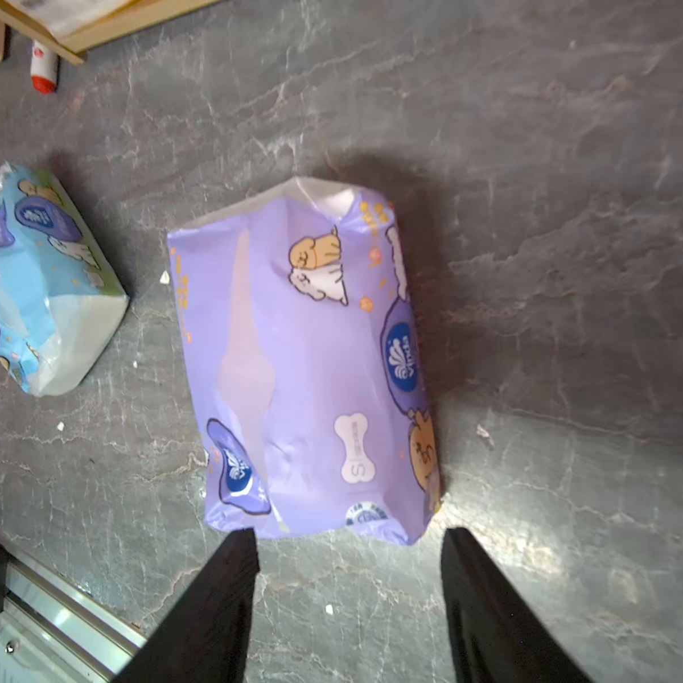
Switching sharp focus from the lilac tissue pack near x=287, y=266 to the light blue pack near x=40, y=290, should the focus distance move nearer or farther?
farther
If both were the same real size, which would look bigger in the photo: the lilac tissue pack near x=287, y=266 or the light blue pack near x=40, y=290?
the lilac tissue pack
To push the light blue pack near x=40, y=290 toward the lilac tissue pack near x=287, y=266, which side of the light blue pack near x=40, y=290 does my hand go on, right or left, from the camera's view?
left
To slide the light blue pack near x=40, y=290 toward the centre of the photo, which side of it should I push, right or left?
left
